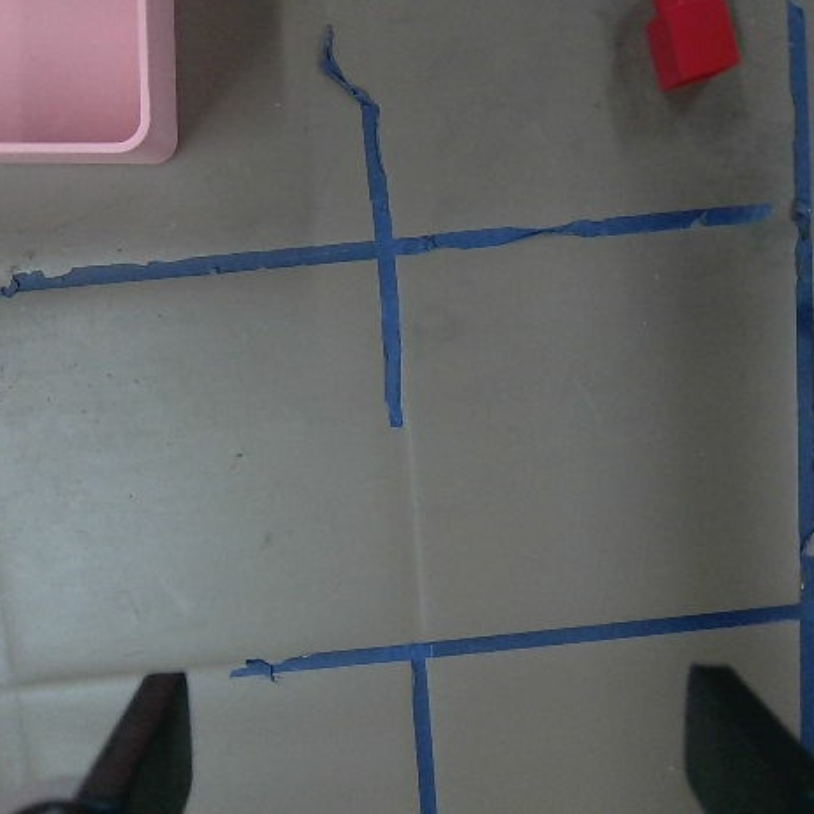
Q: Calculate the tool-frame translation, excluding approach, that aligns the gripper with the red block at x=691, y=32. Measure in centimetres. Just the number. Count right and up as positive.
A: [15.1, 21.8]
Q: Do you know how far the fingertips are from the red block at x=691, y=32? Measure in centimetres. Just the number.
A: 38.3
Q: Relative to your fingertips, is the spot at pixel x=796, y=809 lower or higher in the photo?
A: lower
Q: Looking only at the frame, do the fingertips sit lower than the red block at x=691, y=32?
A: yes
